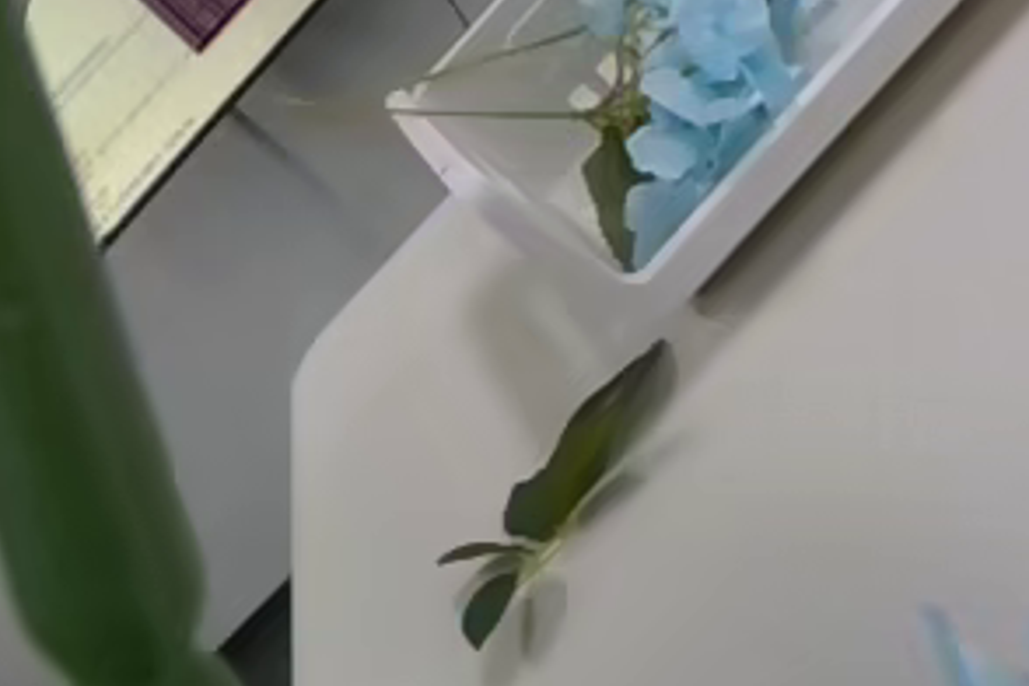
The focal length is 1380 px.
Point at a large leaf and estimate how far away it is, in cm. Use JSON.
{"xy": [596, 439], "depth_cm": 58.2}
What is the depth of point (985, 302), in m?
0.464
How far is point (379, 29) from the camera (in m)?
2.328
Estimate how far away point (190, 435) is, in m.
2.539
